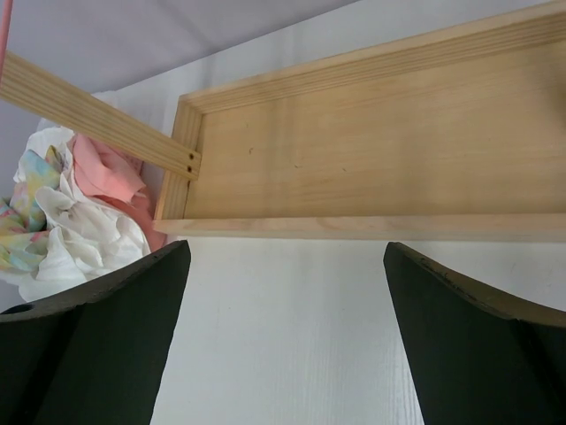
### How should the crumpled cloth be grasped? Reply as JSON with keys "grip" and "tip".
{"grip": "pinch a raised fold", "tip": "lift slowly so the fabrics don't snag or drag"}

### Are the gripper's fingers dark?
Yes, they're black.

### I need the actual distance from the spot at <338, 102> to the shallow rectangular tray at <371, 133>, not the on-screen one.
2.9 inches

### Straight-line distance, the spot at <314, 19> to the spot at <354, 301>?
17.7 inches

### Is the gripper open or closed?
The gripper is open.

